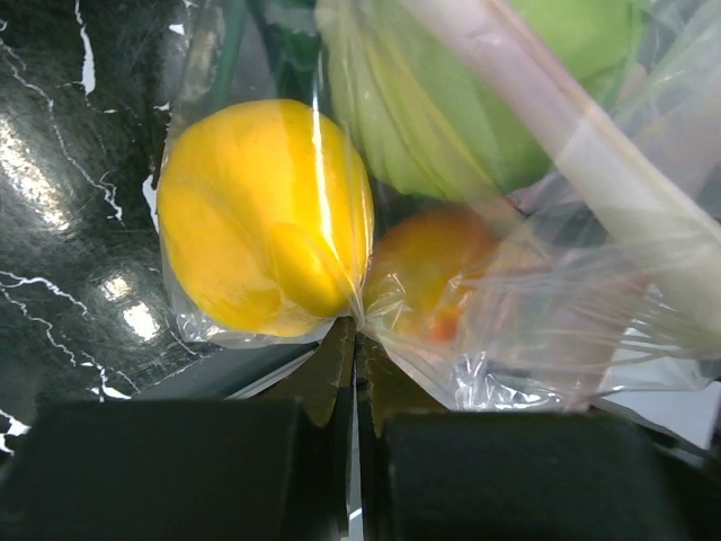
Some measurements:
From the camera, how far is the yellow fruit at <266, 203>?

0.120 m

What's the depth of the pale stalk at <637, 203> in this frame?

0.118 m

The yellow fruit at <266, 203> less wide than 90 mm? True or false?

True

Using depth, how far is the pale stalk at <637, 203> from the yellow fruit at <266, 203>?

0.101 m

